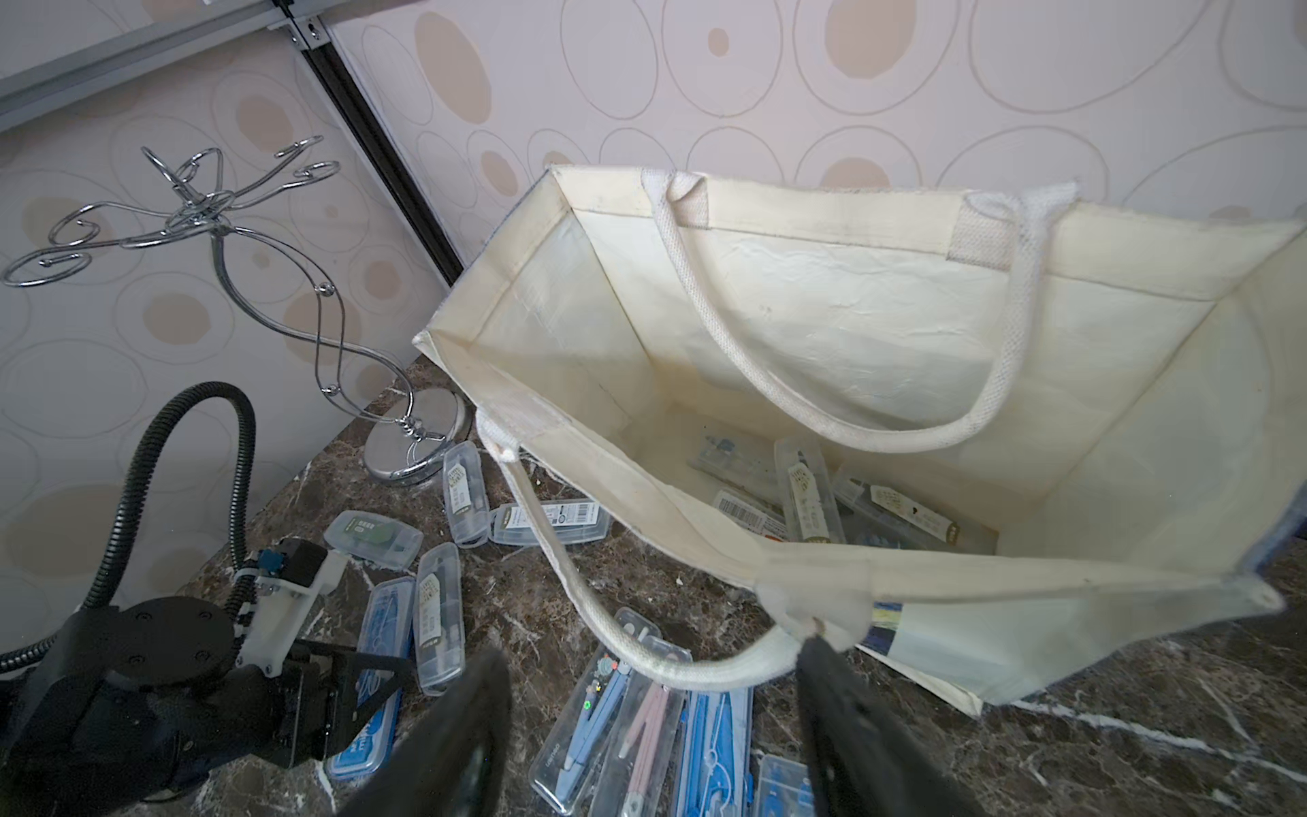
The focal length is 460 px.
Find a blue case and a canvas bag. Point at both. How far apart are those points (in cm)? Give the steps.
Blue case: pixel (388, 619), depth ≈ 46.1 cm
Canvas bag: pixel (660, 299), depth ≈ 35.7 cm
Offset across the image ≈ 39.1 cm
Depth offset = 46.1 - 35.7 = 10.4 cm
Distance = √(offset across the image² + depth offset²) = √(39.1² + 10.4²) = 40.5 cm
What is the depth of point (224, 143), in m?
0.547
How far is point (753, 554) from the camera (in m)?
0.169
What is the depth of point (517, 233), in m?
0.310
